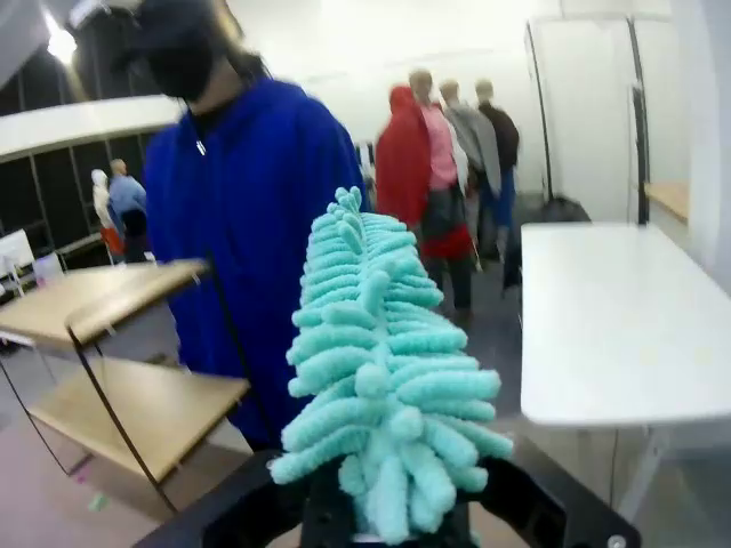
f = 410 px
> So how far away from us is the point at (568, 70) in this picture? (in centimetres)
Close to 289.2 centimetres.
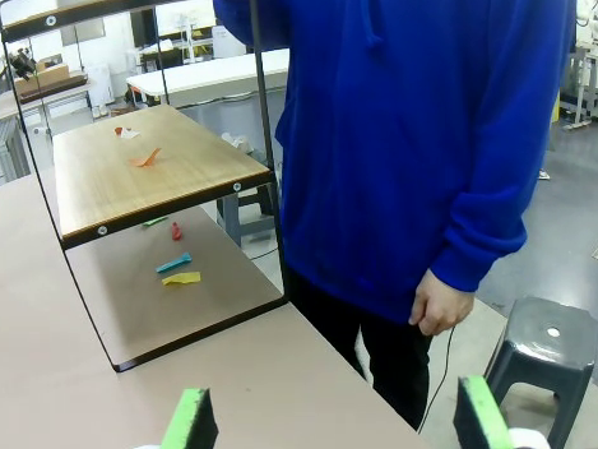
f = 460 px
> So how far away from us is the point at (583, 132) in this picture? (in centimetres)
Close to 370.2 centimetres.
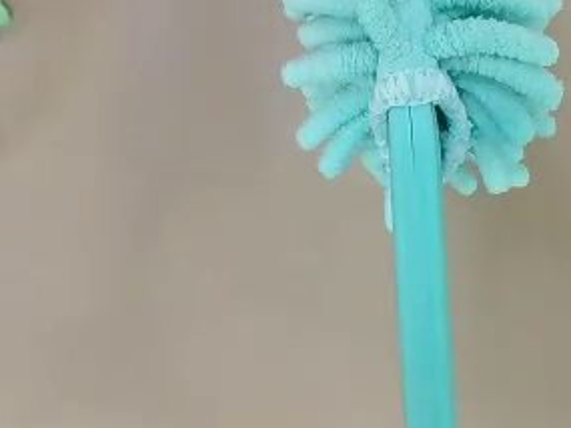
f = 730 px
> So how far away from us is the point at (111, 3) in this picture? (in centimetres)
Close to 40.6 centimetres.
